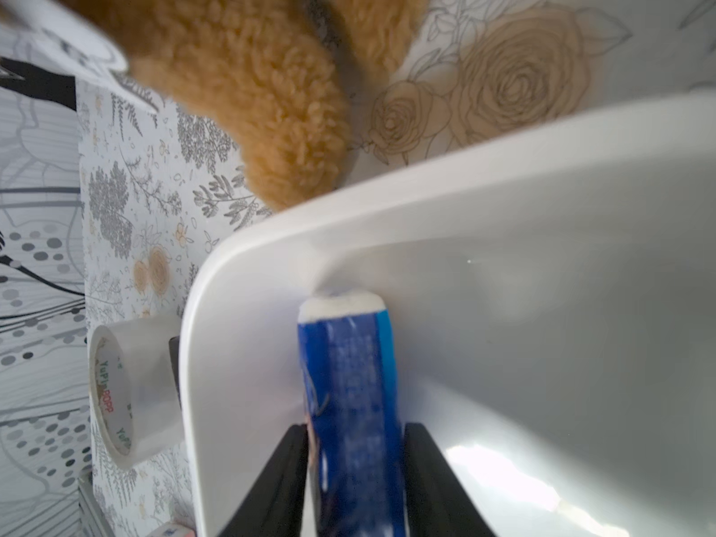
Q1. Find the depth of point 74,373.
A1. Approximately 46.1cm.

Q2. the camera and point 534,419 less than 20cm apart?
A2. Yes.

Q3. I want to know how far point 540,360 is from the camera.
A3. Approximately 9.6cm.

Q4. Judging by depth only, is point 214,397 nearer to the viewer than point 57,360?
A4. Yes.

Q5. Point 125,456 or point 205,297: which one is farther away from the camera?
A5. Point 125,456.

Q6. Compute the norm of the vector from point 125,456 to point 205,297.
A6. Approximately 20.4cm.

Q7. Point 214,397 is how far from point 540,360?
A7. Approximately 11.0cm.

